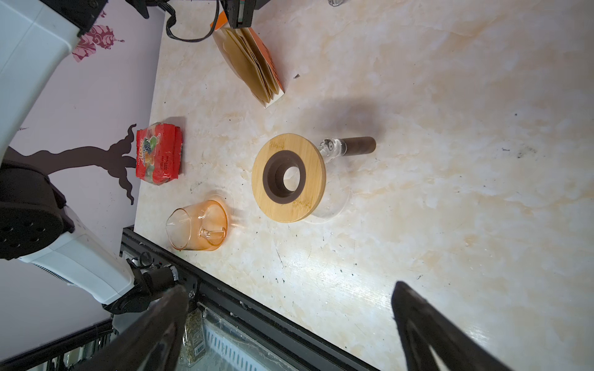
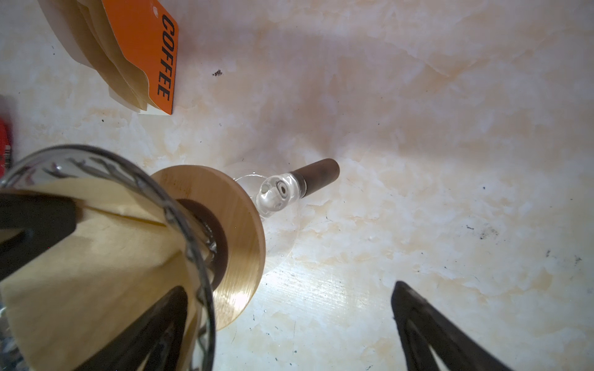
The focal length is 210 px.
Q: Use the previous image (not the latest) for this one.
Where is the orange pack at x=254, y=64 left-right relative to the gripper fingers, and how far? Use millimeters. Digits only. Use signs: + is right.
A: -57
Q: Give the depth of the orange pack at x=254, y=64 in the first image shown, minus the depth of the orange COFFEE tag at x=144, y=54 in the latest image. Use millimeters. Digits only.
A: 158
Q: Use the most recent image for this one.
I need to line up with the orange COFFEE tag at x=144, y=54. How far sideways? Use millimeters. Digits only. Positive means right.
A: -145
